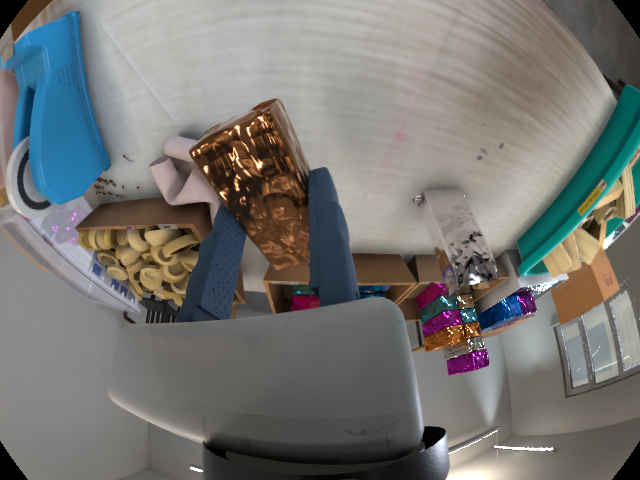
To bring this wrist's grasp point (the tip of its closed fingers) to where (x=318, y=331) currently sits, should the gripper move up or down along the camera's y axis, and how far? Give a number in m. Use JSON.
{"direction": "down", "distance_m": 0.055}

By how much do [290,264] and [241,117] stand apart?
103 mm

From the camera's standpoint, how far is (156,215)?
0.226 metres

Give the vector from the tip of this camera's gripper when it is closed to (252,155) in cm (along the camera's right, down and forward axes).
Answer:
(-2.7, -0.7, -3.5)

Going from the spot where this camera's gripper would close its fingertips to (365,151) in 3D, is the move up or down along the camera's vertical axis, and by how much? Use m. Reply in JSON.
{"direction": "up", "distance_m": 0.059}

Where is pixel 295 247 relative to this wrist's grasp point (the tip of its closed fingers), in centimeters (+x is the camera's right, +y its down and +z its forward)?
(-1.2, 3.7, 1.3)

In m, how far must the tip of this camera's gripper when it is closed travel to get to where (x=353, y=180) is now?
0.132

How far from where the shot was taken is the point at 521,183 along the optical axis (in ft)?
0.779

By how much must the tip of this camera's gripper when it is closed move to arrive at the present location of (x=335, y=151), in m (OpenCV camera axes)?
(0.020, -0.058, 0.088)

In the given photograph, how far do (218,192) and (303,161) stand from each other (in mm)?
50

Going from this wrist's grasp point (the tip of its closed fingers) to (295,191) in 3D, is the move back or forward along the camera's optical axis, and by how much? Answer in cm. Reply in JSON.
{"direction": "back", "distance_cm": 1.8}

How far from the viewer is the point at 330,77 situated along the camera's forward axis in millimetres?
157

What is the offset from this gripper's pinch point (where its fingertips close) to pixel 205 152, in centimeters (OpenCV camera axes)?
(-5.0, -0.9, -4.0)

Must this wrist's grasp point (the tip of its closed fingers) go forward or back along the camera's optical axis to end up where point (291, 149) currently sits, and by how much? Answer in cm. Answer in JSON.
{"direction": "back", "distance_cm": 3.3}

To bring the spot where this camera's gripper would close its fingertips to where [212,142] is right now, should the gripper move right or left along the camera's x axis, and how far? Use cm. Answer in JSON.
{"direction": "left", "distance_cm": 4.5}

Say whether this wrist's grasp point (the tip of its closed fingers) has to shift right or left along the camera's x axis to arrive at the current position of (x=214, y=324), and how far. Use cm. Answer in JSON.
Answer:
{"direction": "left", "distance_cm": 3.0}

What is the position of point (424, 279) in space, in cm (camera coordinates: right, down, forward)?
(17.2, 6.5, 34.3)

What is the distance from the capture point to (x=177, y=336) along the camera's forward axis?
0.208 ft

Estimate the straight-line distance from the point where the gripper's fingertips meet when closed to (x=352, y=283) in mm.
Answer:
77
